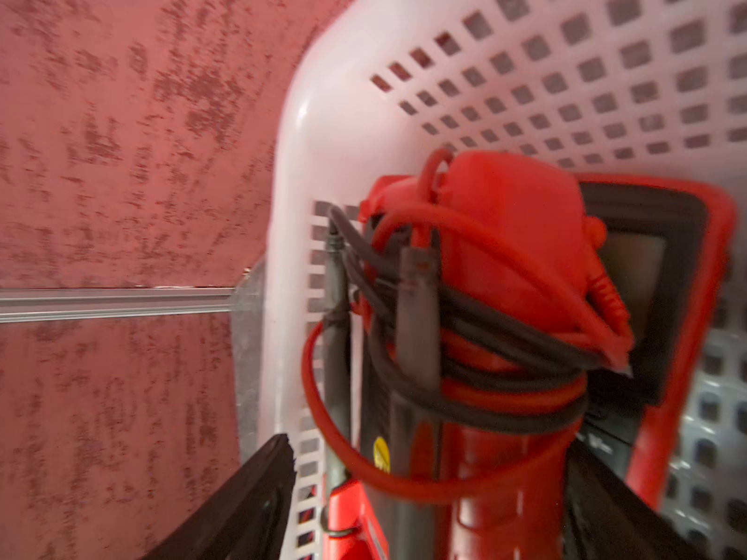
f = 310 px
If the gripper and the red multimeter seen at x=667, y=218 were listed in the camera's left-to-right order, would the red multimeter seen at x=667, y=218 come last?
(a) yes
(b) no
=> a
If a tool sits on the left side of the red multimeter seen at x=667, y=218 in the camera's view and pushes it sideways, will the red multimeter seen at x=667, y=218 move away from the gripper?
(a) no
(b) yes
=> b
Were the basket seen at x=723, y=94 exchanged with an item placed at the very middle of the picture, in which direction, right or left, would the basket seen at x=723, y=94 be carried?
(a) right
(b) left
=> b
